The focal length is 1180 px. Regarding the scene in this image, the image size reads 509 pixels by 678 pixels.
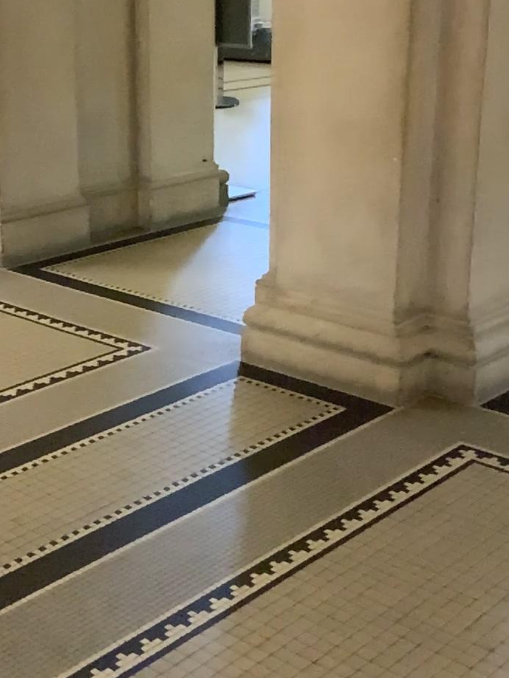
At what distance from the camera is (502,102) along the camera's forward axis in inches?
165

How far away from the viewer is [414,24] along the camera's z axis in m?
3.97

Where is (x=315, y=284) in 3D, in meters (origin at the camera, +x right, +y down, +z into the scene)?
(0.22, -0.20, 4.34)

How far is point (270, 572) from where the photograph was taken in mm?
3040

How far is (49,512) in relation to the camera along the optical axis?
3.34 metres

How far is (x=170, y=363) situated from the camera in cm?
453

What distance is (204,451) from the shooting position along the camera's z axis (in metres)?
3.76

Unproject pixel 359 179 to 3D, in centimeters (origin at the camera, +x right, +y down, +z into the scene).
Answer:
(37, -56, 414)

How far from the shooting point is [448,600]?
2.93 m

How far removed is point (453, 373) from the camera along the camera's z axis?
421 cm

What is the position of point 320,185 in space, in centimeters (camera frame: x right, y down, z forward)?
(24, -55, 423)

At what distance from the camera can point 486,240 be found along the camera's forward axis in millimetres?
4244
